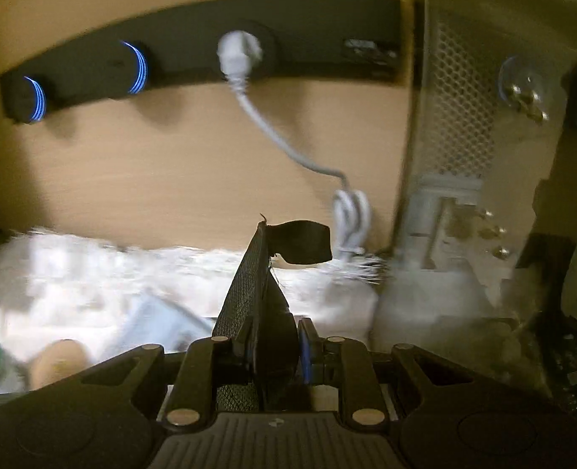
Query: If I'm looking through this camera, how far away is point (x=236, y=207)?
A. 32.9 inches
B. 15.0 inches
Result: B. 15.0 inches
Query: Which one is closer up, point (x=346, y=440) or point (x=344, y=184)?
A. point (x=346, y=440)
B. point (x=344, y=184)
Result: A. point (x=346, y=440)
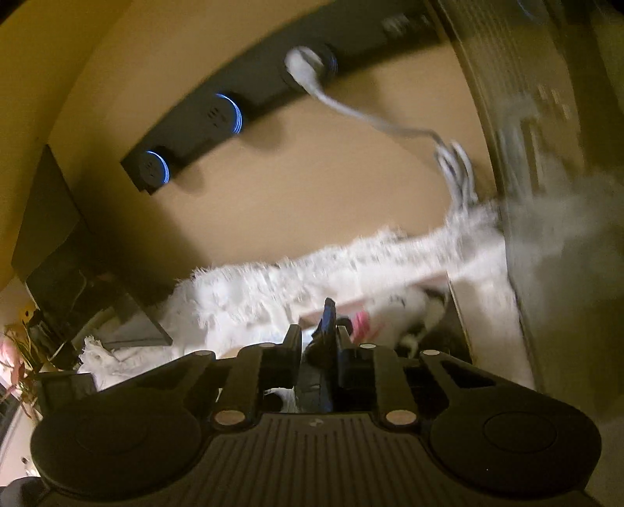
Query: If I'm looking through this camera, how far away is point (x=460, y=155)?
A. 10.4 inches
B. 5.7 inches
Result: A. 10.4 inches
Query: Which one is closer up, point (x=183, y=160) or point (x=519, y=381)?
A. point (x=183, y=160)
B. point (x=519, y=381)
Result: B. point (x=519, y=381)
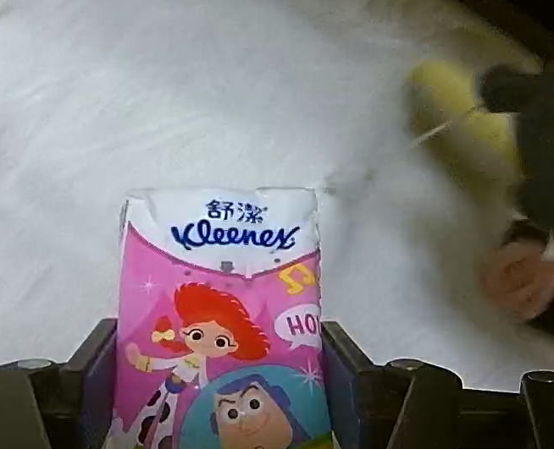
Query: If I'm looking through this camera, how far away is point (x=77, y=10)?
A. 5.7 inches
B. 10.7 inches
Result: B. 10.7 inches
Query: Which one is closer up, point (x=516, y=413) or point (x=242, y=91)?
A. point (x=516, y=413)
B. point (x=242, y=91)
Result: A. point (x=516, y=413)
